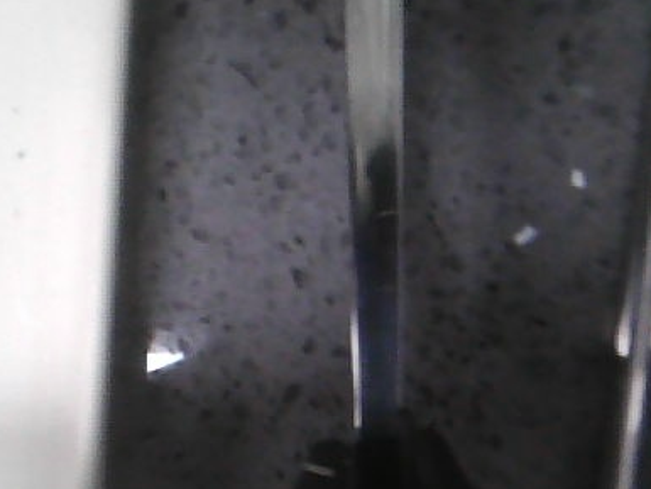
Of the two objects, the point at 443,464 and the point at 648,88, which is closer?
the point at 443,464

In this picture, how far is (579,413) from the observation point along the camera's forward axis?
5.29 inches

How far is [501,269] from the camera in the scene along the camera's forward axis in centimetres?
13.2

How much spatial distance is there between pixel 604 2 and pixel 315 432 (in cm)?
8.1

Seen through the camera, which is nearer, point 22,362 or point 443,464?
point 443,464

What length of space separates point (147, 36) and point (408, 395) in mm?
69

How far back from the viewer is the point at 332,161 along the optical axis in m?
0.13

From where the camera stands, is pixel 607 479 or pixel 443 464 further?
pixel 607 479

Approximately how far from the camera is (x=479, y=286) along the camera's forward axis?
0.435 feet

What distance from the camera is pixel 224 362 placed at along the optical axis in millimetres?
133

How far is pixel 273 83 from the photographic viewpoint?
0.425 ft

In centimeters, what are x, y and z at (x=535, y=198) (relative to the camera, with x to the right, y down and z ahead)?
(3.3, -0.7, 13.2)

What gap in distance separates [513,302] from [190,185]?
0.178 ft

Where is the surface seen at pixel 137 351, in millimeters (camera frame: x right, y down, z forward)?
(-29, 17, 132)

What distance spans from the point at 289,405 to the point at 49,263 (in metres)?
0.04

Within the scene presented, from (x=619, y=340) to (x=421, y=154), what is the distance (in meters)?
0.04

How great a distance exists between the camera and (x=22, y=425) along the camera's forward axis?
13.2cm

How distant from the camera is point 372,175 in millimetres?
129

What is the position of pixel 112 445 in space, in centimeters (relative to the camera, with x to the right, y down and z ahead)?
(-3.4, 3.2, 13.4)

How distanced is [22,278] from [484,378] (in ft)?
0.24

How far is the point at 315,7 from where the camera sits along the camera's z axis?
0.13 meters
